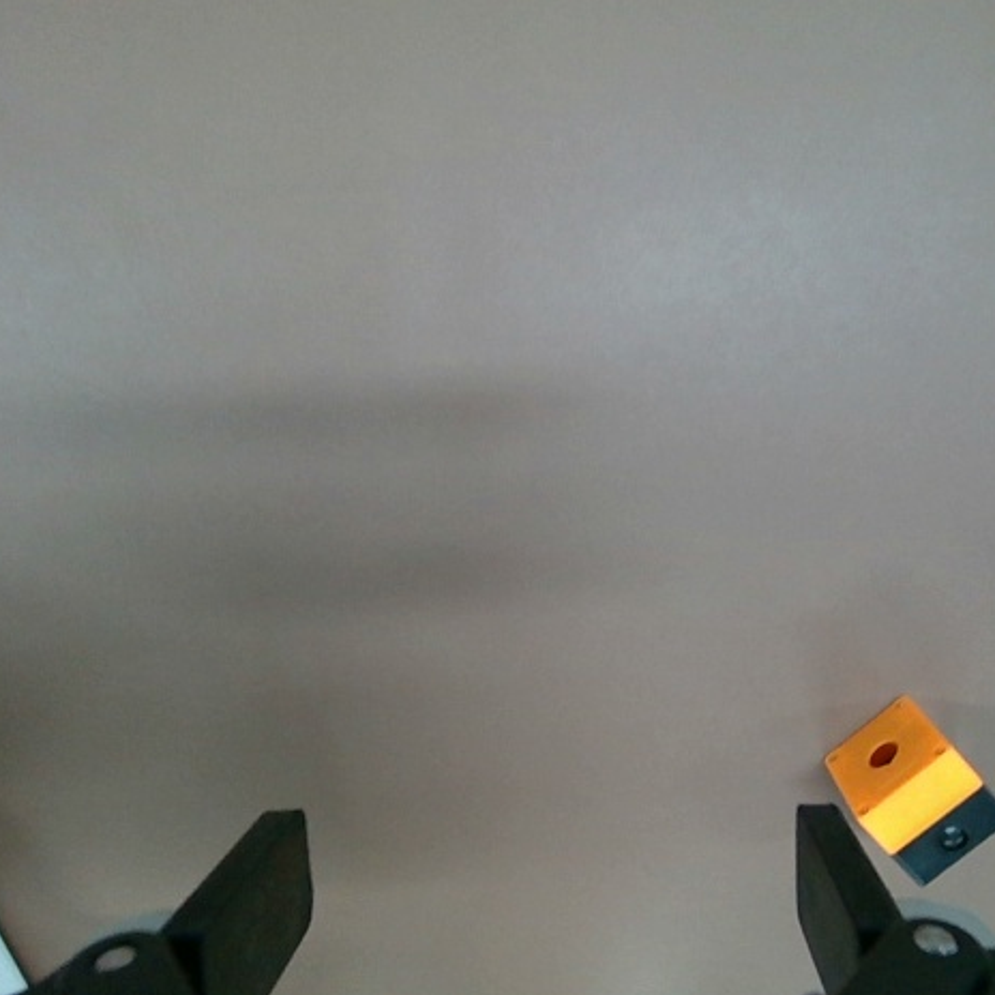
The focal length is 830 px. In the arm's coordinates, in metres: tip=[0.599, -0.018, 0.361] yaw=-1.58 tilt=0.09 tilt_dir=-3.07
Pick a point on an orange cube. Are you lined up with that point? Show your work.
Orange cube: at (903, 781)
Spot straight below the gripper: (580, 492)
Offset right in the picture: about 0.191 m
Offset up in the picture: about -0.165 m
Picture right, in the arm's axes = (cos(yaw), sin(yaw)) = (cos(-1.58), sin(-1.58)) = (-0.009, -1.000)
Picture up, in the arm's axes = (-sin(yaw), cos(yaw)) = (1.000, -0.009)
Move = offset right * picture right + offset up * picture up = 0.191 * (-0.009, -1.000) + (-0.165) * (1.000, -0.009) = (-0.167, -0.190) m
New position = tip + move = (0.599, -0.018) + (-0.167, -0.190) = (0.432, -0.208) m
Length of the move = sqrt((-0.167)^2 + (-0.190)^2) = 0.253 m
Lined up (within 0.02 m)? 0.253 >= 0.02, so no
